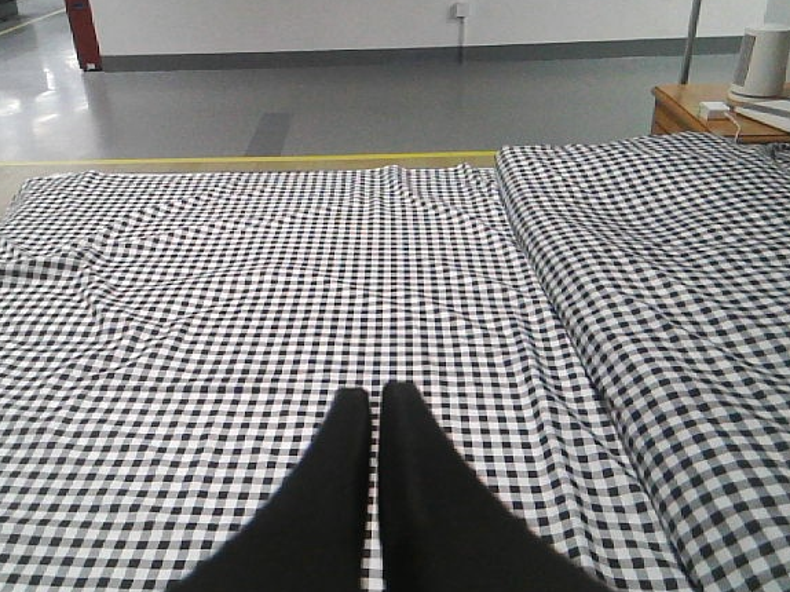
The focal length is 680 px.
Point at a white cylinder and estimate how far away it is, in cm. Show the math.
Position in the image: (759, 77)
Opposite edges: (755, 97), (767, 24)
Size in pixels = √((767 - 755)² + (97 - 24)²) = 74 px
Physical size ≈ 18.4 cm
Depth = focal length · physical size / size in pixels = 680 · 18.4 / 74 = 169.1 cm
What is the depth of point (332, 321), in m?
0.958
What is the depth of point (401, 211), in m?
1.285
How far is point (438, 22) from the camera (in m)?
4.616
